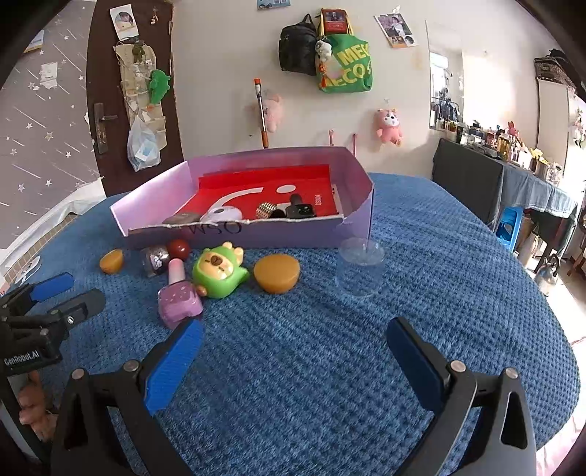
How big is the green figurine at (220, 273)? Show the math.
Physical size ~ 4.1 cm
Opposite edges: (213, 248), (227, 296)
Apparent size = sqrt((227 - 213)**2 + (296 - 248)**2) = 50 px
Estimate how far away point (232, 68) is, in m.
1.025
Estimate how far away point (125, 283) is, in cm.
20.0
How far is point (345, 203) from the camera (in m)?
0.311
